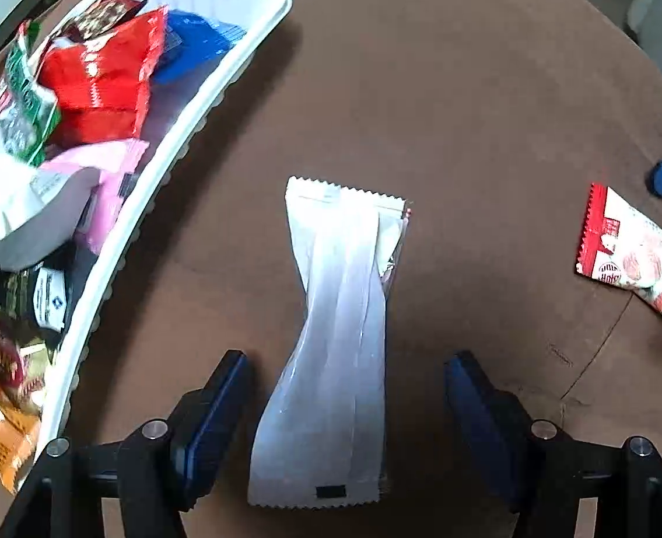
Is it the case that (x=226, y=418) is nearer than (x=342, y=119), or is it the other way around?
(x=226, y=418)

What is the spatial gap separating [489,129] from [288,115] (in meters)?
0.085

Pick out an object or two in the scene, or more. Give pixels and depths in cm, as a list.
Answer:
- white packet (336, 346): 11.0 cm

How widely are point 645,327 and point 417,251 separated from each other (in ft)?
0.369

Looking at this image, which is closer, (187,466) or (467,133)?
(187,466)

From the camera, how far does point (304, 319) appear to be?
0.122 metres

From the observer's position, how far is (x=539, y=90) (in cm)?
13.3

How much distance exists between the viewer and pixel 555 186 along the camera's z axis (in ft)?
0.403

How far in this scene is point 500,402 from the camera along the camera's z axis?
0.079 metres

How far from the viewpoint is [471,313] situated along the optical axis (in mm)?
119

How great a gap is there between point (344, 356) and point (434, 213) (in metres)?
0.061

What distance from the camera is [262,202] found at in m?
0.133

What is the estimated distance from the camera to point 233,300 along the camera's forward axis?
12.6 centimetres

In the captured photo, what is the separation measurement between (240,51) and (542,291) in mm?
141

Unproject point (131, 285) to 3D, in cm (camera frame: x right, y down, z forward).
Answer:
(-8.2, 0.7, 13.1)

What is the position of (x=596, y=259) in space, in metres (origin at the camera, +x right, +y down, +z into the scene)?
(0.106, -0.003, 0.115)

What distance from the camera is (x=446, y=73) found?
5.46 inches

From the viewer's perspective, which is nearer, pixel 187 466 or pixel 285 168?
pixel 187 466
